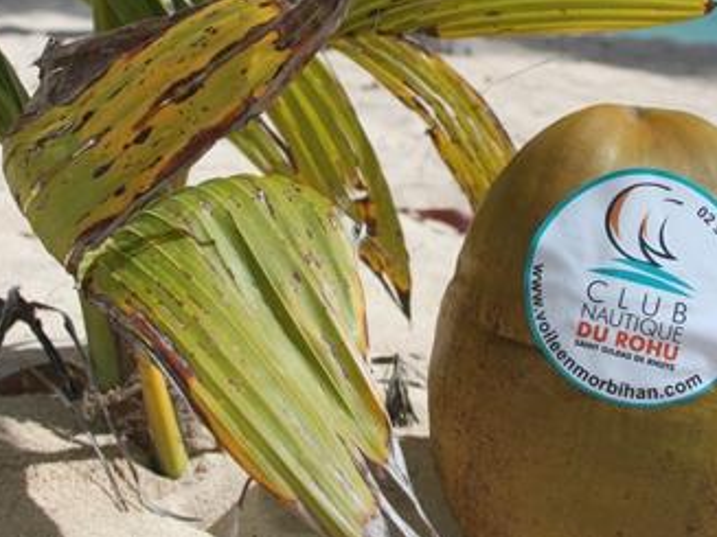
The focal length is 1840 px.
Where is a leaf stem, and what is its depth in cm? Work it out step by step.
Pixel: (161, 419)
Edges: (141, 353), (176, 476)
Size in the image = sqrt((176 - 141)^2 + (476 - 353)^2) = 128 px
Real size: about 6.8 cm
Distance from the camera = focal length * real size / size in the image = 1840 * 6.8 / 128 = 97.8 cm
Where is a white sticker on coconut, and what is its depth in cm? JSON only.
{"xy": [643, 290], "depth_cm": 91.9}
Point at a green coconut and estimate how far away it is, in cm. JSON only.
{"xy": [597, 378], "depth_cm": 90.8}
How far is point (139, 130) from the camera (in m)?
0.747
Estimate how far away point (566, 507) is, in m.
0.909
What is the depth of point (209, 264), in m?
0.735
